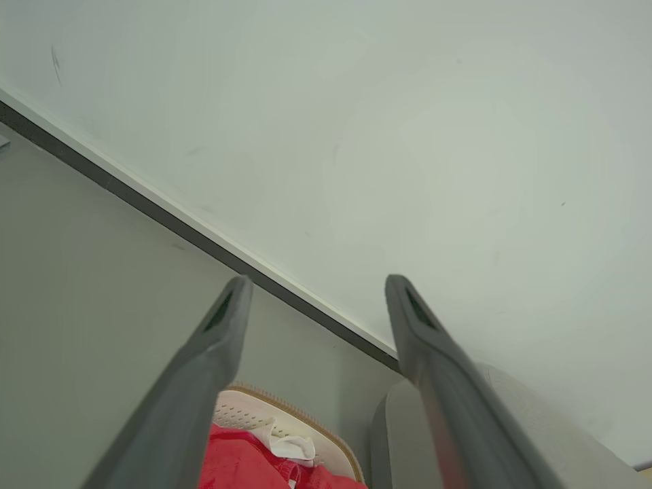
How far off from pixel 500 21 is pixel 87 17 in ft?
2.11

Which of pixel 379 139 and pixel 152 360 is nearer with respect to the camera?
pixel 152 360

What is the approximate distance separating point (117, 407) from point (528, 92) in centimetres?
80.6

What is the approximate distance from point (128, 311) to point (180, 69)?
0.42 meters

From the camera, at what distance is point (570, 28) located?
1.675 feet

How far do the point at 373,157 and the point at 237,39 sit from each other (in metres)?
0.30

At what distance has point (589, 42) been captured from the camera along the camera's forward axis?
1.704 ft

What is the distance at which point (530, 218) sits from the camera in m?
0.69

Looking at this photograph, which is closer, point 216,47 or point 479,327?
point 216,47

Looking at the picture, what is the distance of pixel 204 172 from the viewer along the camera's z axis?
2.162ft

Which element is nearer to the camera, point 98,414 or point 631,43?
point 98,414

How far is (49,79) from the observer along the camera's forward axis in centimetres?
56.5

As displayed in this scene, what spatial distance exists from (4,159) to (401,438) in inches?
34.88

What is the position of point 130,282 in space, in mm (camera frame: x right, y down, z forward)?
(-356, 68, 585)

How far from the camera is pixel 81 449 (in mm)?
388

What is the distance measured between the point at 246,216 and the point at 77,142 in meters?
0.35

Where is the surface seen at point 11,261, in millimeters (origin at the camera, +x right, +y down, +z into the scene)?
(-474, 25, 466)

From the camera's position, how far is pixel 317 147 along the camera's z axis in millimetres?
624

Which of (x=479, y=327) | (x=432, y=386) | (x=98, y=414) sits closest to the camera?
(x=432, y=386)

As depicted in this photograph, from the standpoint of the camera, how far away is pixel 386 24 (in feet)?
1.69

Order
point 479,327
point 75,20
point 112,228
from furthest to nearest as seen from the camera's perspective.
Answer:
point 479,327, point 112,228, point 75,20

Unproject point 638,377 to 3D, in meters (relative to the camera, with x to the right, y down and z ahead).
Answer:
(0.927, 0.395, 0.965)

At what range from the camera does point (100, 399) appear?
43.8cm
